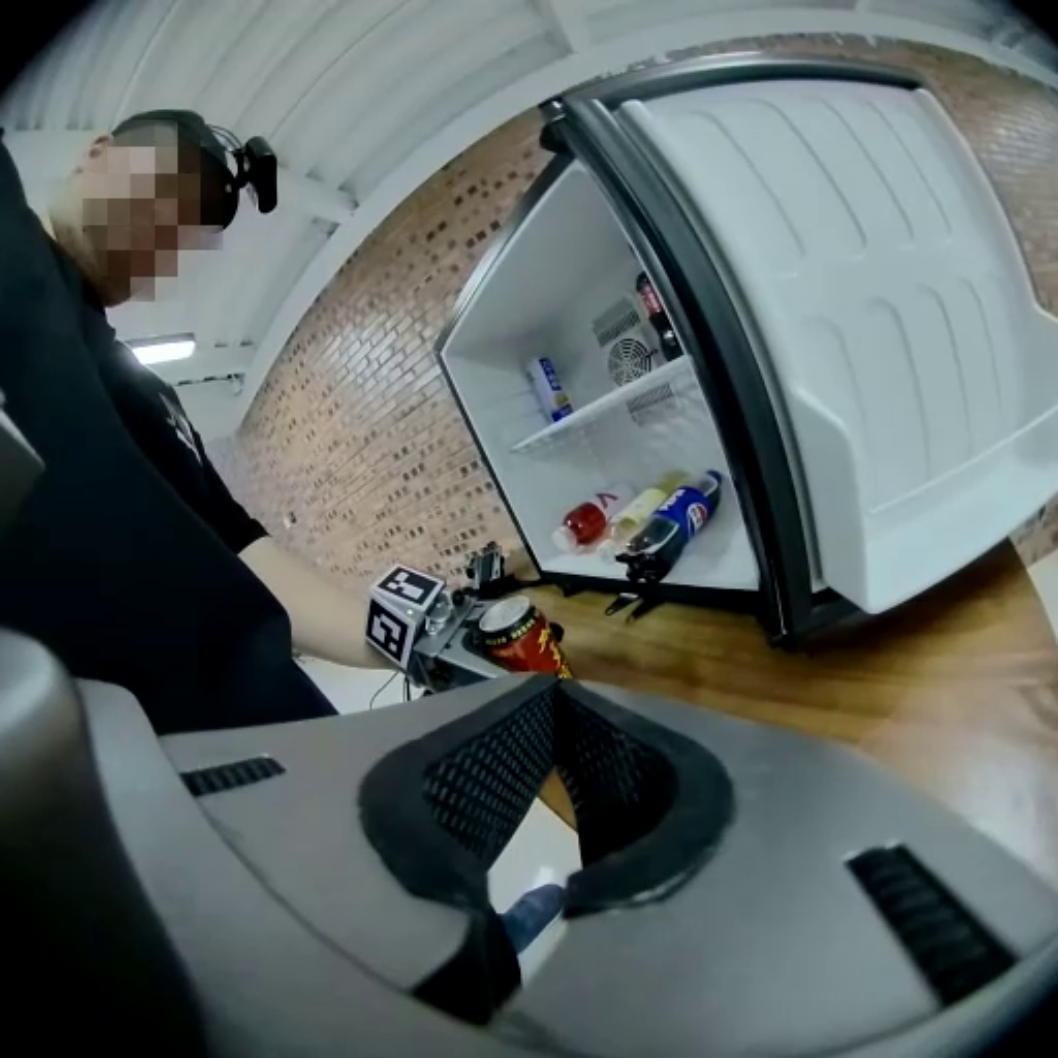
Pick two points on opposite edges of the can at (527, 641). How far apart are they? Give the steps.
Actual size ≈ 5.8 cm
Opposite edges: (494, 658), (550, 631)
Size in pixels = √((550 − 494)² + (658 − 631)²) = 62 px
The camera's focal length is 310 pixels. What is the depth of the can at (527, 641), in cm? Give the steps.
Distance = focal length × actual size / size in pixels = 310 × 5.8 / 62 = 29.0 cm
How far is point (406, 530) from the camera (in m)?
1.799
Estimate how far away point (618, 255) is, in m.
0.354
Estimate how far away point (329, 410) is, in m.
1.621
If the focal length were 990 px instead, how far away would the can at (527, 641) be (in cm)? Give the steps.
Distance = focal length × actual size / size in pixels = 990 × 5.8 / 62 = 92.6 cm
